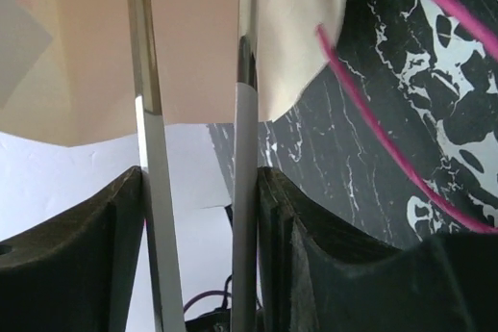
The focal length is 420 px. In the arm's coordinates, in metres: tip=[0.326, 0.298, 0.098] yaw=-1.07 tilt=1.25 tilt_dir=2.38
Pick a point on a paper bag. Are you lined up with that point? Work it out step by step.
Paper bag: at (35, 32)
Where the gripper would land if it went straight down: (400, 107)
Offset right in the image ≈ -0.090 m
Offset up in the image ≈ -0.011 m (measured parallel to the ground, though from here the point appears above the landing spot)
Image right, in the arm's axes = (cos(yaw), sin(yaw)) = (cos(-1.07), sin(-1.07)) = (0.480, -0.877)
Image up, in the arm's axes = (-sin(yaw), cos(yaw)) = (0.877, 0.480)
Move = offset right × image right + offset up × image up = -0.090 × (0.480, -0.877) + (-0.011) × (0.877, 0.480) = (-0.053, 0.074) m
Goal = tip + move = (0.326, 0.298) + (-0.053, 0.074) = (0.273, 0.372) m
Distance to move = √((-0.053)² + 0.074²) = 0.091 m
Lined up (within 0.02 m)? 0.091 ≥ 0.02, so no
